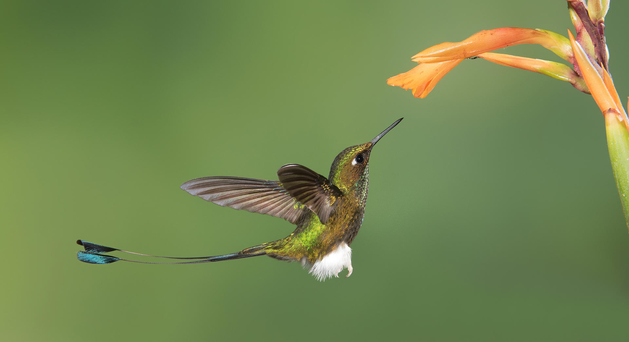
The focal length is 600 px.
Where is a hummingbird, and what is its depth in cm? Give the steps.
Pixel: (291, 203)
Edge pixels: (79, 253), (366, 198)
Span in the image = sqrt((366 - 79)^2 + (253 - 198)^2) = 292 px
True span: about 10.0 cm
Distance = focal length * true span / span in the image = 600 * 10.0 / 292 = 20.5 cm
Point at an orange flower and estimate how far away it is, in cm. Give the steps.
Pixel: (479, 47)
Edge pixels: (387, 80), (572, 49)
Span in the image = sqrt((572 - 387)^2 + (80 - 49)^2) = 188 px
True span: about 5.1 cm
Distance = focal length * true span / span in the image = 600 * 5.1 / 188 = 16.3 cm
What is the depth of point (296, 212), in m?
0.23
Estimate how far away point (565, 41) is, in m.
0.16
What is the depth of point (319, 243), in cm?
21.8
